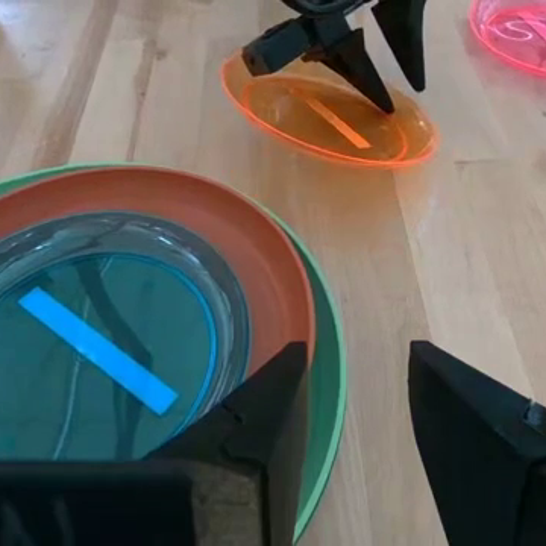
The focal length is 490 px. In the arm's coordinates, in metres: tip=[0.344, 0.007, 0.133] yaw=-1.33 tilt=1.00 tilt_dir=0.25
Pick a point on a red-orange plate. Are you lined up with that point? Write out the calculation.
Red-orange plate: pixel (173, 196)
Where the gripper would land, going straight down: (338, 503)
Error right in the image ≈ -0.085 m
Error up in the image ≈ 0.141 m
Image right, in the arm's axes = (cos(yaw), sin(yaw)) = (cos(-1.33), sin(-1.33)) = (0.238, -0.971)
Image up, in the arm's axes = (-sin(yaw), cos(yaw)) = (0.971, 0.238)
Move = error right * image right + error up * image up = -0.085 * (0.238, -0.971) + 0.141 * (0.971, 0.238) = (0.117, 0.116) m
New position = tip + move = (0.344, 0.007) + (0.117, 0.116) = (0.461, 0.123) m
Distance to move = sqrt(0.117^2 + 0.116^2) = 0.165 m
Lined up (within 0.02 m)? 0.165 >= 0.02, so no
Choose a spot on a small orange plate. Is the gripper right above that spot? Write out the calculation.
Small orange plate: pixel (298, 103)
Where the gripper would land, going straight down: (338, 503)
Error right in the image ≈ -0.022 m
Error up in the image ≈ 0.283 m
Image right, in the arm's axes = (cos(yaw), sin(yaw)) = (cos(-1.33), sin(-1.33)) = (0.238, -0.971)
Image up, in the arm's axes = (-sin(yaw), cos(yaw)) = (0.971, 0.238)
Move = error right * image right + error up * image up = -0.022 * (0.238, -0.971) + 0.283 * (0.971, 0.238) = (0.270, 0.089) m
New position = tip + move = (0.344, 0.007) + (0.270, 0.089) = (0.614, 0.096) m
Distance to move = sqrt(0.270^2 + 0.089^2) = 0.284 m
Lined up (within 0.02 m)? 0.284 >= 0.02, so no
